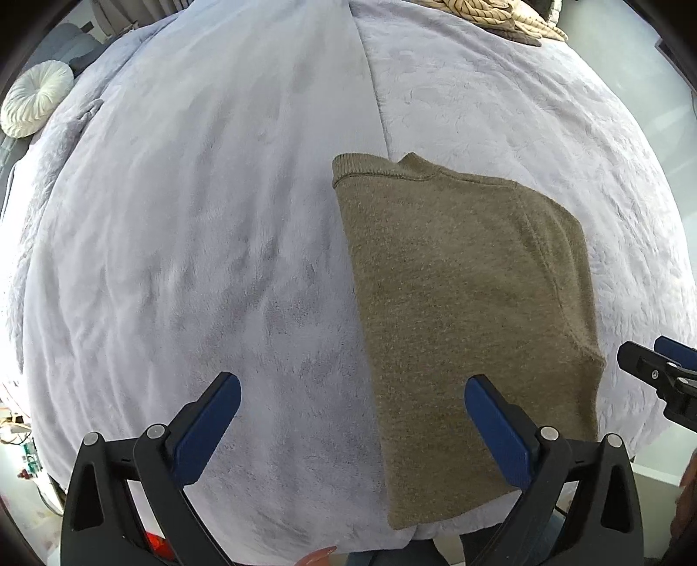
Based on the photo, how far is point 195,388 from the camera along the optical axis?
24.2 cm

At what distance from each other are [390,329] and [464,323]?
0.063 m

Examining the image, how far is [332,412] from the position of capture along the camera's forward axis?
24.1 cm

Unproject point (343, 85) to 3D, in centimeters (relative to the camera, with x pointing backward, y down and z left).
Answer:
(-31.3, -31.3, 0.8)

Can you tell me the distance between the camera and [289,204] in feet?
0.928

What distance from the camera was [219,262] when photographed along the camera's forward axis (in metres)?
0.270

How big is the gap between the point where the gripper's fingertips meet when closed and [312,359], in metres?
0.128

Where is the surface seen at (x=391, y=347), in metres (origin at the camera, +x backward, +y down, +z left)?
(-0.196, 0.039, -0.032)

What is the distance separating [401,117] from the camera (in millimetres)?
305

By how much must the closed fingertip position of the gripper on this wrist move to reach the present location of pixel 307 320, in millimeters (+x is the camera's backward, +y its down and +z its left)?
(-128, -10, 40)

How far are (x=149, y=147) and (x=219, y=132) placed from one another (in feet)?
0.412

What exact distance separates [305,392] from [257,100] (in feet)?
1.297

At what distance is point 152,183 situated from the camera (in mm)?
274

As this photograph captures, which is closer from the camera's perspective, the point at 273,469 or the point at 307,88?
the point at 273,469

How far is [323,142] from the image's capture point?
297 mm

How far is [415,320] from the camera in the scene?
201 millimetres

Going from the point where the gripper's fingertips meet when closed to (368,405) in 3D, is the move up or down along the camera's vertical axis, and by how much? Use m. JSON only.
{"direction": "down", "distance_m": 0.071}

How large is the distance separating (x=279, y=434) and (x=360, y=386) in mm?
97

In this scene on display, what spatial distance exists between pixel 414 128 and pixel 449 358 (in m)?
0.288

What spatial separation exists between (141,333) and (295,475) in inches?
9.47

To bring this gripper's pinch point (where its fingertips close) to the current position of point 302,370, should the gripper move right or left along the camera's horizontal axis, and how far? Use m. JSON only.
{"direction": "left", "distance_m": 0.044}

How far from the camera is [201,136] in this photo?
29.2 centimetres

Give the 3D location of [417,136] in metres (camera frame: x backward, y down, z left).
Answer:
(-0.294, -0.202, -0.088)
